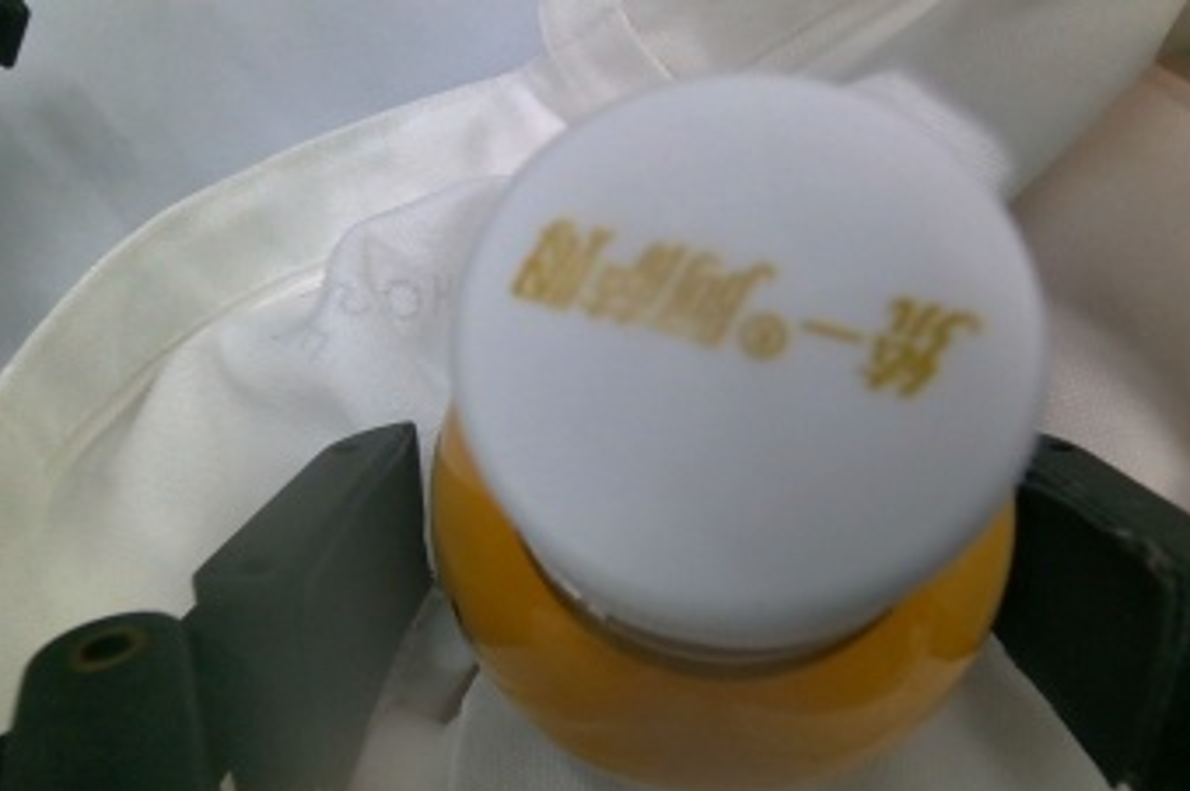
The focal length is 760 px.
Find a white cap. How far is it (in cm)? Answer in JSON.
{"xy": [754, 348], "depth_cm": 3.5}
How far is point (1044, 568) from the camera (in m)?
0.078
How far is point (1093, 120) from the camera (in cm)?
12.5
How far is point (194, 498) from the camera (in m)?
0.146
